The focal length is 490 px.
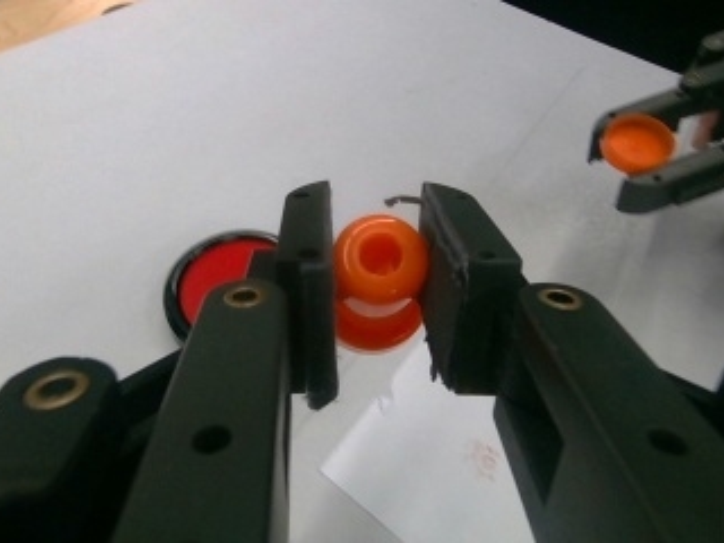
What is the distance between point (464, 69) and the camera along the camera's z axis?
379mm

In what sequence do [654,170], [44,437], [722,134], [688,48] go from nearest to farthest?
[44,437]
[654,170]
[722,134]
[688,48]

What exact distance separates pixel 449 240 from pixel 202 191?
0.198 metres

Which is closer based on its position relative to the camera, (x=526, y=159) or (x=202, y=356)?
(x=202, y=356)

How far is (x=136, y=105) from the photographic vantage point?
0.289 metres

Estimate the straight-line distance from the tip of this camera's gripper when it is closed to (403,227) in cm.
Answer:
1.1

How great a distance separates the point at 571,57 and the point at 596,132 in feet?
0.813

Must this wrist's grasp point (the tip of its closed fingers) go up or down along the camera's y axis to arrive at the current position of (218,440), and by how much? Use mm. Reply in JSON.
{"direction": "down", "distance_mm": 23}

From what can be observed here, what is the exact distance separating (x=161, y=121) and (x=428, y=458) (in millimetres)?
235

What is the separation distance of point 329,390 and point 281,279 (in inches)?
0.82

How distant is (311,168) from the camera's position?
28.1 cm

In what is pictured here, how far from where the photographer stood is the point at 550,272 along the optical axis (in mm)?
265

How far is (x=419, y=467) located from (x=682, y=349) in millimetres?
153

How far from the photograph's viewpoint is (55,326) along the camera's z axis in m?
0.197

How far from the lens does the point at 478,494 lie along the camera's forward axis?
18.8 centimetres

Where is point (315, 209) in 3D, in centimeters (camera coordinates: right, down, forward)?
(-0.9, -1.2, 9.5)

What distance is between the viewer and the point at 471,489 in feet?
0.619

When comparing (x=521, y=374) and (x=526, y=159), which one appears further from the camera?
(x=526, y=159)

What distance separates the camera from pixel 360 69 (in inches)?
13.96

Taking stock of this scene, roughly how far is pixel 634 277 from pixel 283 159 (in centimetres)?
20.6

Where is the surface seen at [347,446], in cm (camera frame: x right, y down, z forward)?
(-0.6, 6.8, 19.0)

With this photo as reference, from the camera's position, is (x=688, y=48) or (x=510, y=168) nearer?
(x=510, y=168)

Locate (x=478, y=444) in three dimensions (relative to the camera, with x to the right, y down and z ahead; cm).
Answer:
(4.7, 7.0, 20.0)

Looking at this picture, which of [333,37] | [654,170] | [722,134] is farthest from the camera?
[333,37]

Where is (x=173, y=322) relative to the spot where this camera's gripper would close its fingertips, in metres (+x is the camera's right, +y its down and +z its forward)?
(-0.076, 0.025, 0.087)

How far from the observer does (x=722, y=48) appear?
217mm

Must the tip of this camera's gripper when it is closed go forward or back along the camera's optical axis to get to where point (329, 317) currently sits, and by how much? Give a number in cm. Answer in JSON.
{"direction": "back", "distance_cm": 2.7}
